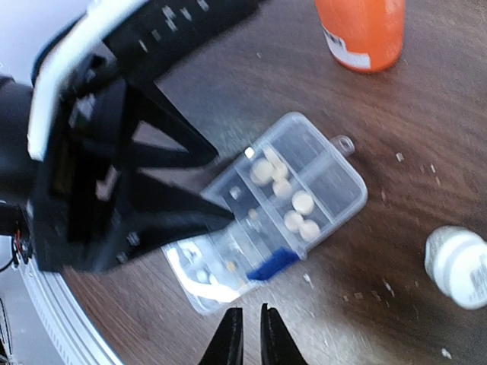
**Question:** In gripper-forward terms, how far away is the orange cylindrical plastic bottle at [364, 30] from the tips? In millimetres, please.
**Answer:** 72 millimetres

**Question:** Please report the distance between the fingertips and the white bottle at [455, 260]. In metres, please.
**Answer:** 0.084 metres

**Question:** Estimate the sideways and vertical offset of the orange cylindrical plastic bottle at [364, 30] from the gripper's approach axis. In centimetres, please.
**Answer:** Right 6.0 centimetres, then up 11.5 centimetres

